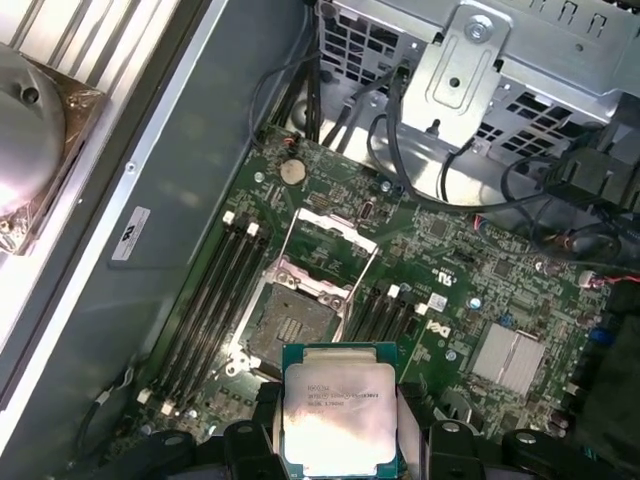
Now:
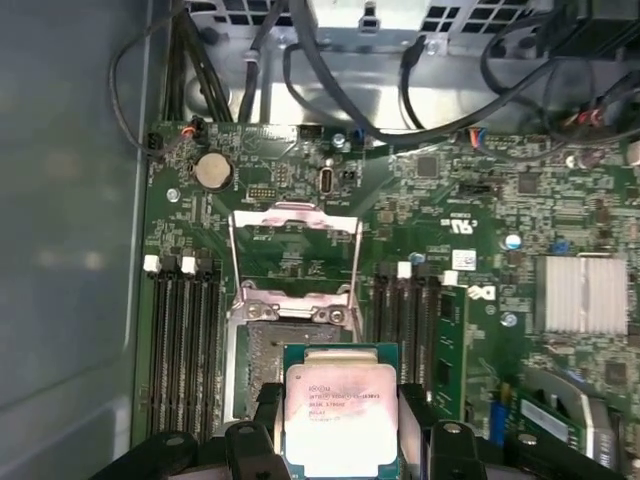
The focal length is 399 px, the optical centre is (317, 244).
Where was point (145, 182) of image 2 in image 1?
[243, 160]
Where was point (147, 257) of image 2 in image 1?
[228, 212]
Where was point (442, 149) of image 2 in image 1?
[453, 221]
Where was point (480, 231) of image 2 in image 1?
[456, 287]
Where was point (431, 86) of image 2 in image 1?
[465, 173]
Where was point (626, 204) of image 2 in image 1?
[564, 310]
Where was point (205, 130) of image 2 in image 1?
[299, 143]
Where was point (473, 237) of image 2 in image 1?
[449, 289]
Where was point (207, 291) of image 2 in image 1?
[255, 251]
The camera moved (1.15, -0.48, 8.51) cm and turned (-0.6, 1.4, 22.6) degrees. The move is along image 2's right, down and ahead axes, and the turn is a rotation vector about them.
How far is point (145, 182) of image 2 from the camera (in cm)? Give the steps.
Match in image 1: (243, 160)
Lens distortion: small
Corrected for the turn = (243, 160) rotated by (0.6, -1.4, -22.6) degrees = (205, 192)
Parallax in x = 205 - 145 = 60 px
Pixels from centre = 205 - 317 = -112 px
Depth = (focal length * move right - pixels from centre * move ahead) / parallax = (399 * 1.15 - (-112) * 8.51) / 60 = (458.85 - (-953.12)) / 60 = 1411.97 / 60 = 23.5 cm
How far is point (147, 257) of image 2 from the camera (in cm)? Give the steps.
Match in image 1: (228, 212)
Lens distortion: small
Corrected for the turn = (228, 212) rotated by (0.6, -1.4, -22.6) degrees = (212, 247)
Parallax in x = 212 - 147 = 65 px
Pixels from centre = 212 - 317 = -105 px
Depth = (focal length * move right - pixels from centre * move ahead) / parallax = (399 * 1.15 - (-105) * 8.51) / 65 = (458.85 - (-893.55)) / 65 = 1352.4 / 65 = 20.8 cm
